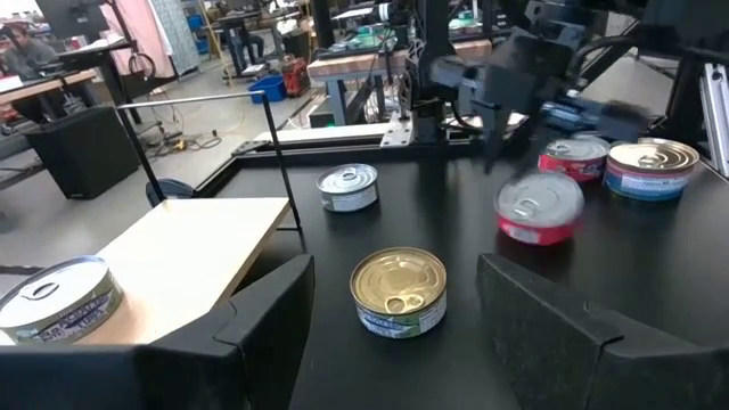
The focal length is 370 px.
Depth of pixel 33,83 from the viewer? Approximately 2.71 m
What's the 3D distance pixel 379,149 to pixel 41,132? Approximately 3.02 m
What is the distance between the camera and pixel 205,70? Approximately 4.93 m
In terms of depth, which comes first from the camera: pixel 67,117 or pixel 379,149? Pixel 379,149
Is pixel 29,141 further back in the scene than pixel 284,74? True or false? False
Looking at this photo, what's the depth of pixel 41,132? Approximately 2.55 m
